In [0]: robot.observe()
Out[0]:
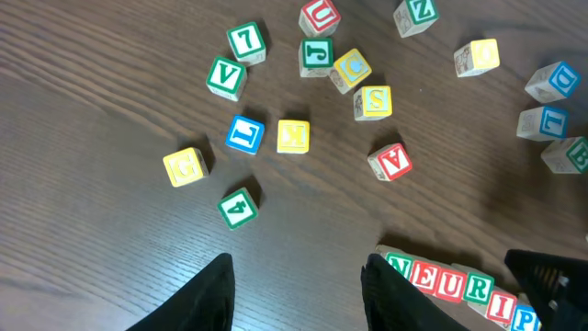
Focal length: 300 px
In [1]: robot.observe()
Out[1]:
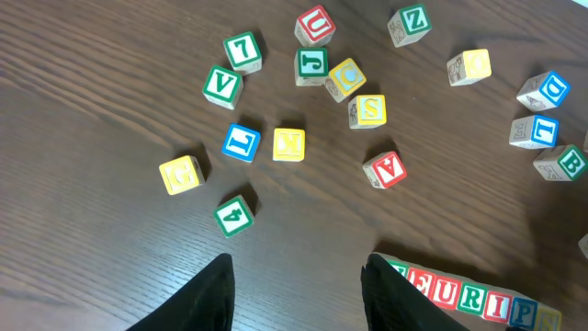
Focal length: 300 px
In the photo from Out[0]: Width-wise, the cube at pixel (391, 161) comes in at 40 millimetres.
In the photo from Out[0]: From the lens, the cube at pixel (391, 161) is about 299 millimetres away.
